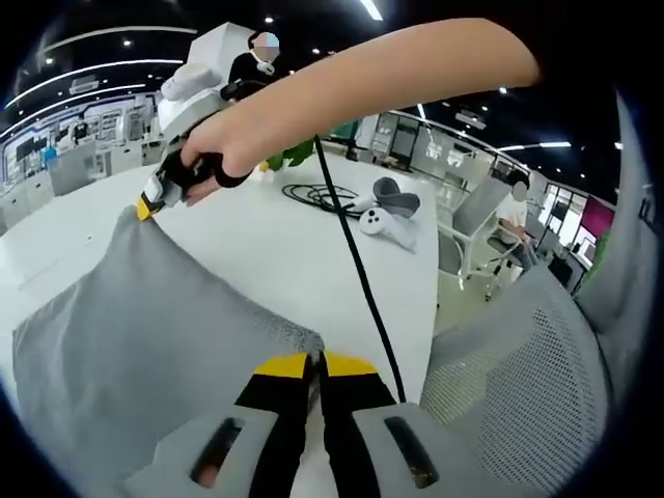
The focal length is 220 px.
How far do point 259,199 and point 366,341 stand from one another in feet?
1.407

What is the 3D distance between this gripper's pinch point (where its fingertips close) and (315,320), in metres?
0.129

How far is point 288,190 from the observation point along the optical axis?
0.625m

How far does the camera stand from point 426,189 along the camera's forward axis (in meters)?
1.239

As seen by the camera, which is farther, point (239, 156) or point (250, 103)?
point (239, 156)

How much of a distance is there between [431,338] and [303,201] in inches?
17.41

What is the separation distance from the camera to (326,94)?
105 mm

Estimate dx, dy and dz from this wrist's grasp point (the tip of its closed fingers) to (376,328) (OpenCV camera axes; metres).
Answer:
(0.065, 0.042, 0.131)

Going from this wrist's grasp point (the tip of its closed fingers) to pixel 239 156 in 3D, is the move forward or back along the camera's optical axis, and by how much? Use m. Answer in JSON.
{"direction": "forward", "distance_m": 0.020}

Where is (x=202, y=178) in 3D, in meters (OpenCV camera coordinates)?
(-0.127, -0.077, 0.194)

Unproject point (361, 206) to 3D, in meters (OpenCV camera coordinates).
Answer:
(0.092, -0.117, 0.547)

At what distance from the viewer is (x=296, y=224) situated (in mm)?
447

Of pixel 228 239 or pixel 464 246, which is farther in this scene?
pixel 464 246

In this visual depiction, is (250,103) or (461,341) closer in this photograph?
(250,103)

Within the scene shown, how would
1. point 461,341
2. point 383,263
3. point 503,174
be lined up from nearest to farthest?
point 461,341 → point 383,263 → point 503,174

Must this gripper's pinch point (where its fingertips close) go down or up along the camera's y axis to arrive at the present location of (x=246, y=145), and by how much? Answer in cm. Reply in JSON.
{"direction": "up", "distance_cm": 12.7}

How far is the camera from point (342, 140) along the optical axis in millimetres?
1695

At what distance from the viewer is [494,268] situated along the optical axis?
6.722 ft

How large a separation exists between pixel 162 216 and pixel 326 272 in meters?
0.366

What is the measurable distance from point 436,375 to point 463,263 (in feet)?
3.350

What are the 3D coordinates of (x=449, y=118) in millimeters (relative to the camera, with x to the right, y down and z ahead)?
(3428, -3698, 4502)

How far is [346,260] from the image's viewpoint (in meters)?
0.371

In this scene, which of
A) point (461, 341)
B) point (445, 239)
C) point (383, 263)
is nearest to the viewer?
point (461, 341)

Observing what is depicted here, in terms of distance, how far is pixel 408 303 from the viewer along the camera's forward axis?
307 mm

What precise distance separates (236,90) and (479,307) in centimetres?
214.4

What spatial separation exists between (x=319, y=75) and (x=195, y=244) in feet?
1.042

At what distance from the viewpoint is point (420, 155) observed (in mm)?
5398
